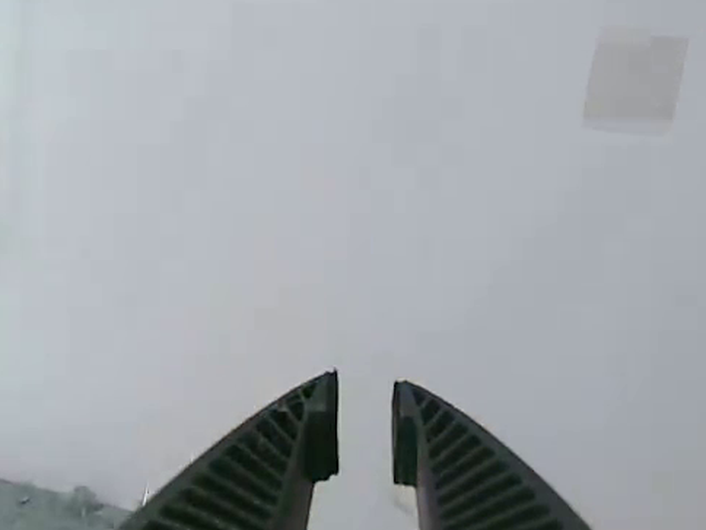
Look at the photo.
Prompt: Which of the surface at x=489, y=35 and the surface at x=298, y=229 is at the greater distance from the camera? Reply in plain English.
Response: The surface at x=298, y=229 sits farther back.

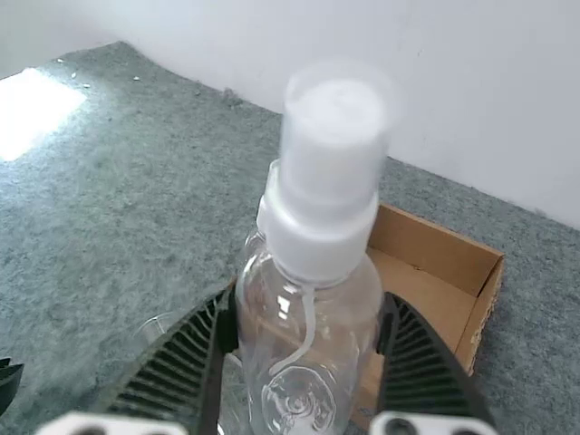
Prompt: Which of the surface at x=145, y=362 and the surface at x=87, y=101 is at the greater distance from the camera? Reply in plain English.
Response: The surface at x=87, y=101 sits farther back.

